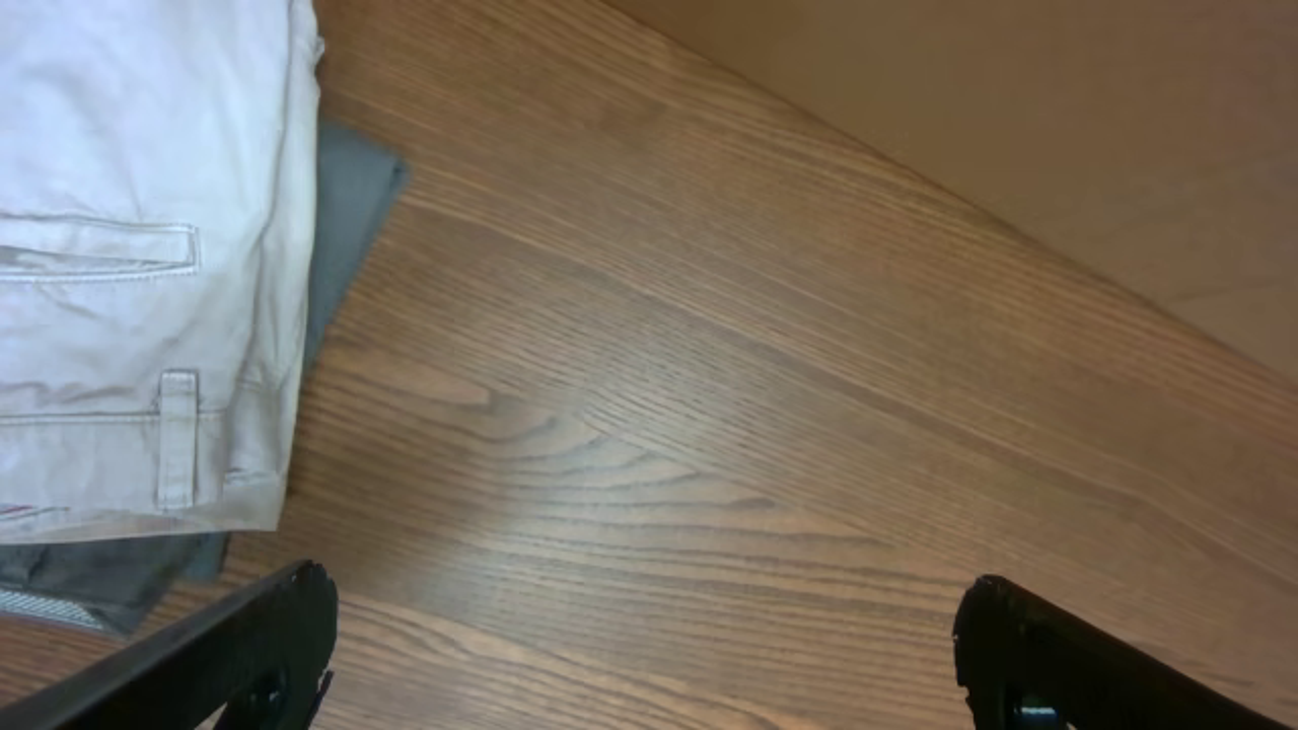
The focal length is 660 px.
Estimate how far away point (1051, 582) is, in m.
0.473
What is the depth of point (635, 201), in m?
0.407
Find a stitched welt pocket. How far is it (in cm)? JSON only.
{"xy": [55, 250], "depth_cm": 25.8}
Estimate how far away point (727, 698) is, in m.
0.392
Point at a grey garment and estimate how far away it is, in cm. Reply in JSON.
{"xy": [92, 587], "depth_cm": 27.8}
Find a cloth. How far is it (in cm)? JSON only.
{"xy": [159, 94], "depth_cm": 27.1}
